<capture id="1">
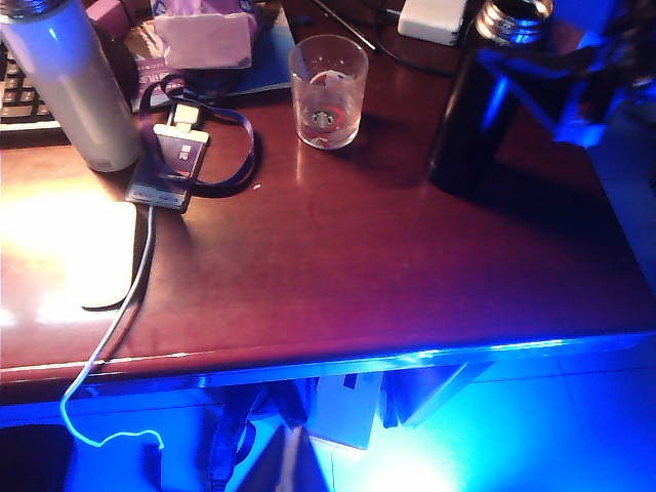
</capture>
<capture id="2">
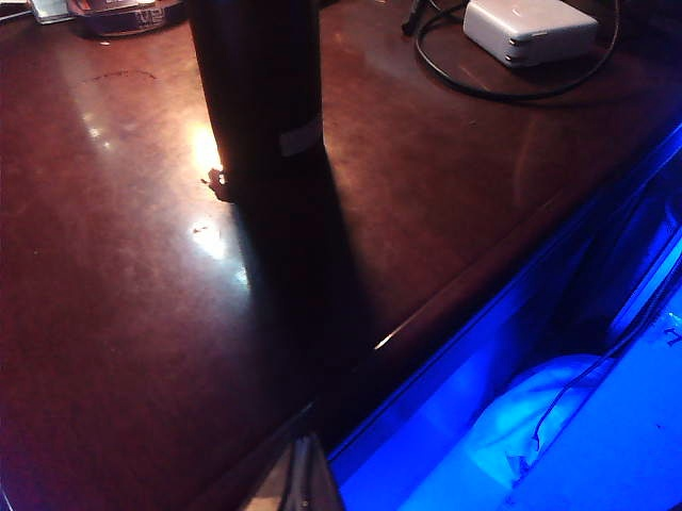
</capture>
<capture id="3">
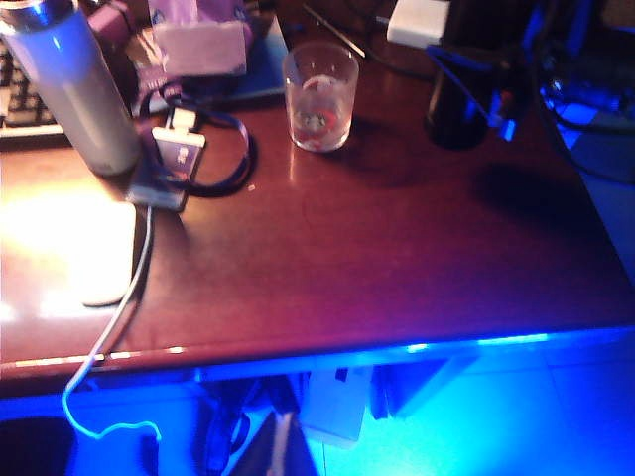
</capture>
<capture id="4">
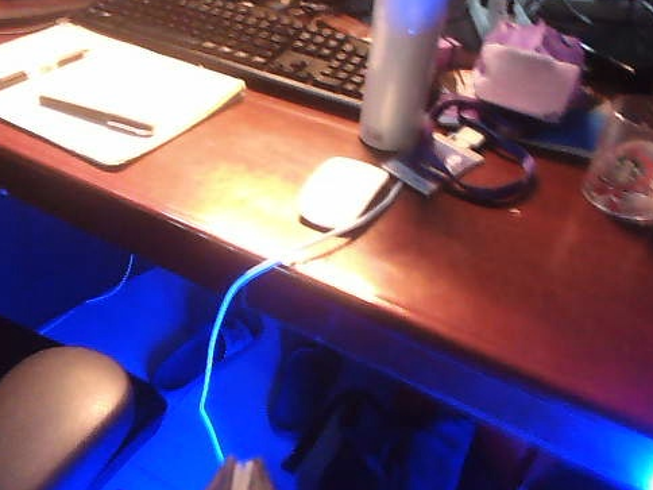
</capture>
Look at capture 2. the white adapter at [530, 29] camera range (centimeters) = 37.1
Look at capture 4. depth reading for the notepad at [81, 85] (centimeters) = 67.5
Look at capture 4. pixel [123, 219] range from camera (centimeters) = 54.9
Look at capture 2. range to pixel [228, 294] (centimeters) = 22.1
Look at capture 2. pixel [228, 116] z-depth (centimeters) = 25.7
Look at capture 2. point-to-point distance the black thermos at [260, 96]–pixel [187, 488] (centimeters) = 18.0
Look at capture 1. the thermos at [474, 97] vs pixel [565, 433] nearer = thermos at [474, 97]
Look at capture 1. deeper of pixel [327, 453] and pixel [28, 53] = pixel [327, 453]
